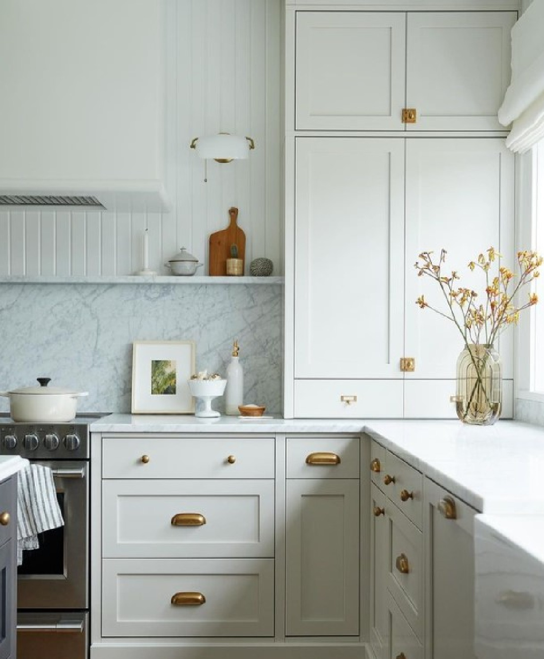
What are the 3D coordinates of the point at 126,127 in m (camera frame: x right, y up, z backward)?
(-0.58, 0.80, -3.01)

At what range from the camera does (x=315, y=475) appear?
9.53ft

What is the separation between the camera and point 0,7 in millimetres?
2979

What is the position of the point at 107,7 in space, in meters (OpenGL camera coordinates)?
(-0.66, 1.28, -3.01)

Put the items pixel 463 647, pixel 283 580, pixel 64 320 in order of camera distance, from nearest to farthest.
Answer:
pixel 463 647 → pixel 283 580 → pixel 64 320

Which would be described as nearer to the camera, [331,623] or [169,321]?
[331,623]

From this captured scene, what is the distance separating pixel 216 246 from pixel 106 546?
140 centimetres

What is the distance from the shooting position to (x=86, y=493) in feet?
9.39

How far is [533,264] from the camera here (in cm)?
266

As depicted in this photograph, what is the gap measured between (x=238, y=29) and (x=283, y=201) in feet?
2.85

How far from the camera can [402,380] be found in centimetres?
312

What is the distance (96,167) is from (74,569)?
1.55m

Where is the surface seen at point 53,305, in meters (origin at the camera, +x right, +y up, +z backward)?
(-1.00, 0.11, -3.48)

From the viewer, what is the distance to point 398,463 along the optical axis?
2.30m

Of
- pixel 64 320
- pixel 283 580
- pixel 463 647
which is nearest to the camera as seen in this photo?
pixel 463 647

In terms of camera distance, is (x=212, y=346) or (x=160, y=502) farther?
(x=212, y=346)

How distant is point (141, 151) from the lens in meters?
3.01

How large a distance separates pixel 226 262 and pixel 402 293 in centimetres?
83

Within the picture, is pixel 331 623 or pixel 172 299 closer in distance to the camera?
pixel 331 623

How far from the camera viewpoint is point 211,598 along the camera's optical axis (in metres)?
2.88

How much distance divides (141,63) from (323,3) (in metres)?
0.79

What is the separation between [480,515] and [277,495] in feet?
4.95

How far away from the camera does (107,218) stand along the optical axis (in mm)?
3484
